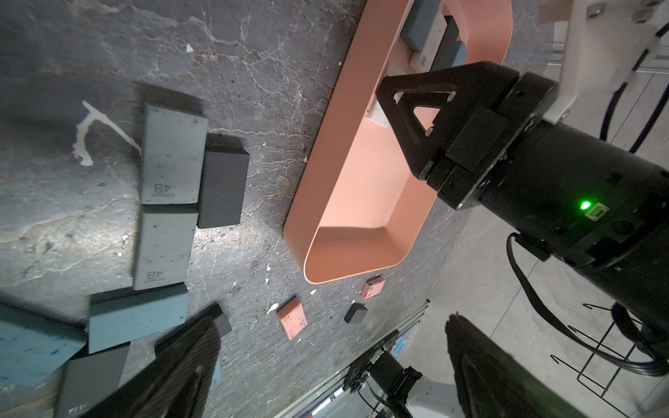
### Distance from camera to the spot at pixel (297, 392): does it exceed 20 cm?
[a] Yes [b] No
a

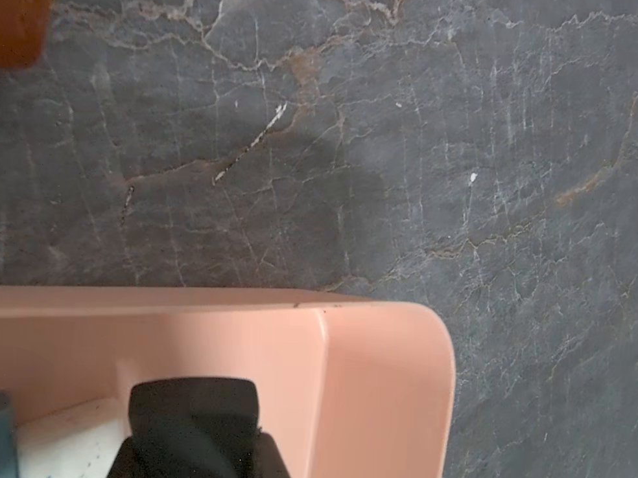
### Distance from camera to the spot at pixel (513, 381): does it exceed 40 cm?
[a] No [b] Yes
a

